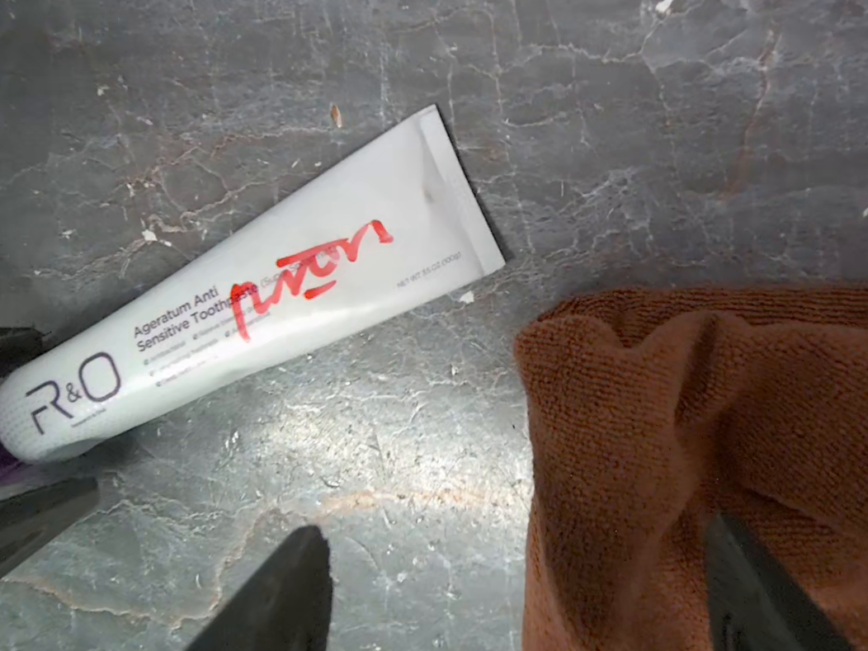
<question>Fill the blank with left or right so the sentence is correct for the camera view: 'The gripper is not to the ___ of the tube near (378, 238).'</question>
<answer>Left</answer>
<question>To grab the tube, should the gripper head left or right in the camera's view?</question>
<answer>Left</answer>
